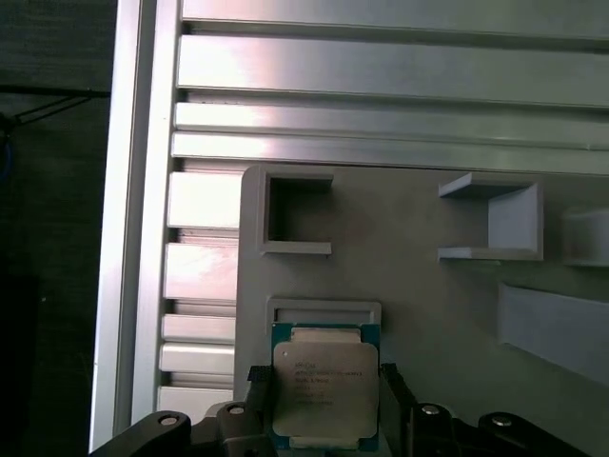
[request] Of the surface at x=398, y=54 and the cpu at pixel x=326, y=387, which has the smaller depth?
[reply] the cpu at pixel x=326, y=387
[request] Find the distance between the grey fixture plate at pixel x=428, y=294 and the camera.
[reply] 8.0 inches
[request] The surface at x=402, y=435 and the surface at x=328, y=88: which is further from the camera?
[reply] the surface at x=328, y=88
[request] How far back from the lens is the surface at x=104, y=336?
[reply] 8.2 inches
